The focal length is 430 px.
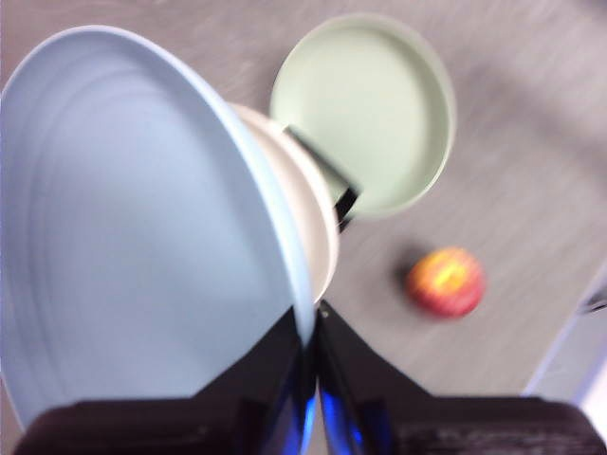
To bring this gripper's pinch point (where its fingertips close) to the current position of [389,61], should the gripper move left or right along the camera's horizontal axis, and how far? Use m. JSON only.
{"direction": "right", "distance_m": 0.077}

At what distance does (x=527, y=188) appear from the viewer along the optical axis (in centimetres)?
55.6

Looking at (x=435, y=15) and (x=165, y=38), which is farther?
(x=435, y=15)

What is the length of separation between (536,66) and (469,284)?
40.0 cm

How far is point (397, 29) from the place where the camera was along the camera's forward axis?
39.7 cm

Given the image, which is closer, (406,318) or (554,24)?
(406,318)

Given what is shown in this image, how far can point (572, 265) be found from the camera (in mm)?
520

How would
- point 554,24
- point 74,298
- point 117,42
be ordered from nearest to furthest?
point 117,42 < point 74,298 < point 554,24

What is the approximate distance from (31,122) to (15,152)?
0.02 metres

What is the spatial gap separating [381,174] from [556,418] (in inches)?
16.48

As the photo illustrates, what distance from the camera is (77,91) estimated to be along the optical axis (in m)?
0.17

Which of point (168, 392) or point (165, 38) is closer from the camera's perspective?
point (168, 392)

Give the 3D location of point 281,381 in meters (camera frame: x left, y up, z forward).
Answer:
(0.006, -0.031, 0.086)

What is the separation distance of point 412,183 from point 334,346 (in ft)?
1.19

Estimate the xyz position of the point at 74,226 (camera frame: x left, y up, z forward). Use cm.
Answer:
(10.4, 0.1, 19.2)

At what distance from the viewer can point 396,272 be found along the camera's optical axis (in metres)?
0.49

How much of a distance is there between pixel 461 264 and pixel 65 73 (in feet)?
1.24

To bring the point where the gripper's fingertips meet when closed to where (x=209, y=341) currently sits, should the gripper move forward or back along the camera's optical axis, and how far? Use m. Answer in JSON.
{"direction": "forward", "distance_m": 0.029}

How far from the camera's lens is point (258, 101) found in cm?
55.7

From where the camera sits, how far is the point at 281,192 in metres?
0.11

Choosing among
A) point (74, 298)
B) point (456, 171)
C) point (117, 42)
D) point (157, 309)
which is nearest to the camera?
point (117, 42)

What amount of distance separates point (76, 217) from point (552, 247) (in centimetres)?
52.2

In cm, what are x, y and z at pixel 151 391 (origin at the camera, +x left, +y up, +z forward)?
(6.7, -6.8, 18.2)

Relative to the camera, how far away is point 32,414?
0.678 ft

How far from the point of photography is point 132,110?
0.16m

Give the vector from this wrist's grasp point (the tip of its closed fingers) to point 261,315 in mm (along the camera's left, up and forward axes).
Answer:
(16, -2, 11)

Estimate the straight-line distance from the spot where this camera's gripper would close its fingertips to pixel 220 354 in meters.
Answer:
0.05
